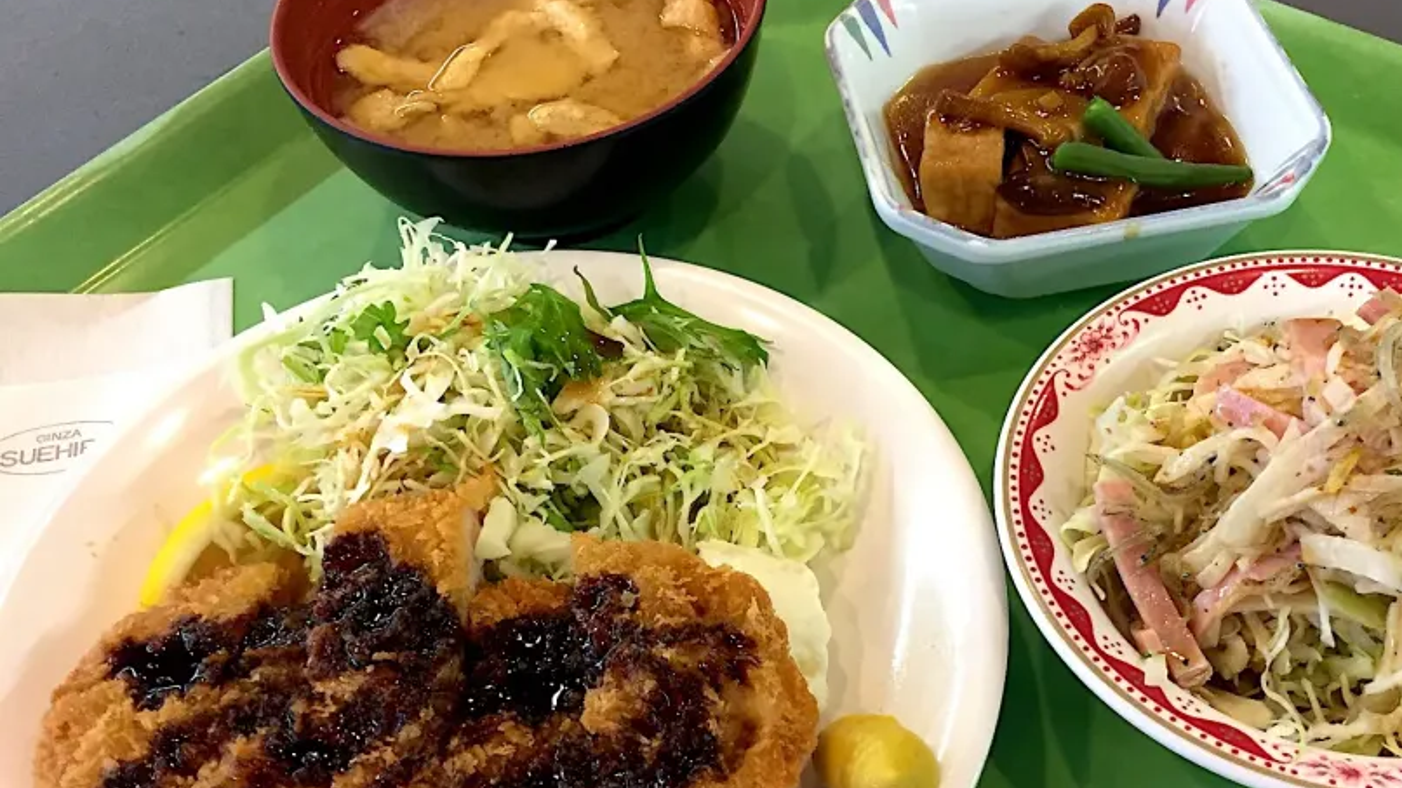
How much farther away does the square white dish located at (1048, 7) sit than the breaded pork cutlet located at (326, 761) (mm)? Just the number.
146
How much farther away does point (197, 213) sit than point (778, 404) (mm)? Just the number.
68
Give the depth of the shredded vegetable pile located at (524, 420) relative to the camera. I need it in mm. Just the number.
396
